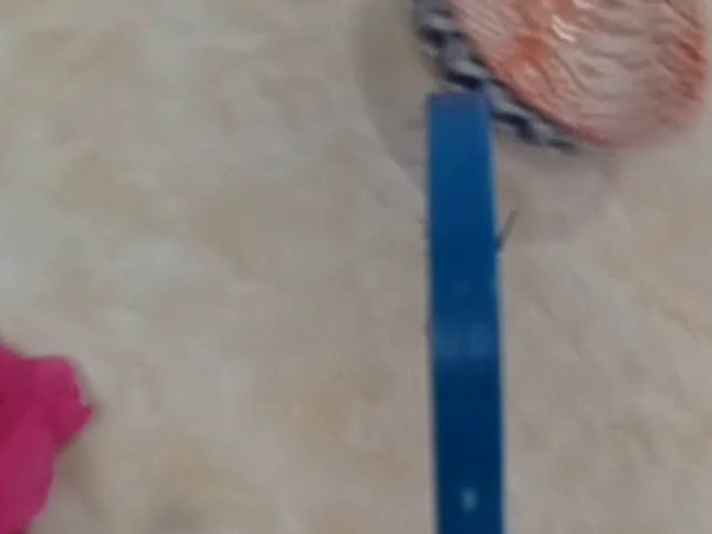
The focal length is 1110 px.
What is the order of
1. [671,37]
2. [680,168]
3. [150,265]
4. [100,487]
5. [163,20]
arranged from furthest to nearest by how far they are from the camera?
[680,168] > [671,37] > [163,20] > [150,265] > [100,487]

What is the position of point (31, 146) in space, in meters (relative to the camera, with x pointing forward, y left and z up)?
(0.308, 0.092, 0.034)

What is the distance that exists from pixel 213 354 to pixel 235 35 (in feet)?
0.349

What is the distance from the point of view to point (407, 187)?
36.7 centimetres

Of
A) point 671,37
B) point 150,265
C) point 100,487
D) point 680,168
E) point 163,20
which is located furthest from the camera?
point 680,168

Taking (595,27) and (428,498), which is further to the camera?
(595,27)

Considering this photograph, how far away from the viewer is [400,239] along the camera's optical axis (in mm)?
358

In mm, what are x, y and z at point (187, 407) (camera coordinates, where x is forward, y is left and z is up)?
(306, 47, -39)

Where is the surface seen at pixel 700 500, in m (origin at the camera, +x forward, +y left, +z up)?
(0.383, -0.123, -0.085)

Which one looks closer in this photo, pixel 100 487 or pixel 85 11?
pixel 100 487

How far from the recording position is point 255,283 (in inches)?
12.93

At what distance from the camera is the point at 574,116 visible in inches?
15.08

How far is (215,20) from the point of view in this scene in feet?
1.153

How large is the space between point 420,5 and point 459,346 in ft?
0.811

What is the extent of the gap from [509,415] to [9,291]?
0.161 m

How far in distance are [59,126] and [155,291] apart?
5.5cm

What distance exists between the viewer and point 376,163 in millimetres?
364

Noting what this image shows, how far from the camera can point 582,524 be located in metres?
0.356

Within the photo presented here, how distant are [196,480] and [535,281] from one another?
0.143 meters

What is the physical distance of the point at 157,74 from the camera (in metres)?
0.335

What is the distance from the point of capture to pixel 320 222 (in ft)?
1.136

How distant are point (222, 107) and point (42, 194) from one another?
66 mm

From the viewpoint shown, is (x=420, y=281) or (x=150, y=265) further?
(x=420, y=281)
